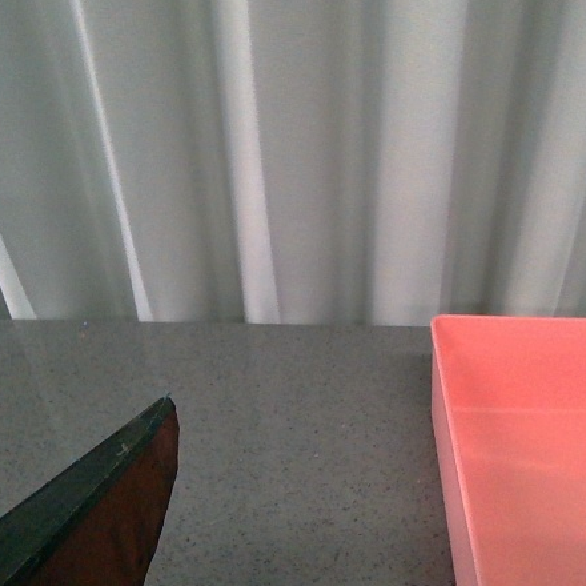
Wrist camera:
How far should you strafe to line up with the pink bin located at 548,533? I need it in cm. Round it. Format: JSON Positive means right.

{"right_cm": 15}

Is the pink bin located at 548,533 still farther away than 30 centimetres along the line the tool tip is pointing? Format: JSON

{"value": false}

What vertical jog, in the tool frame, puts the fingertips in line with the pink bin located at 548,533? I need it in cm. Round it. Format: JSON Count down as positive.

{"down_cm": 29}

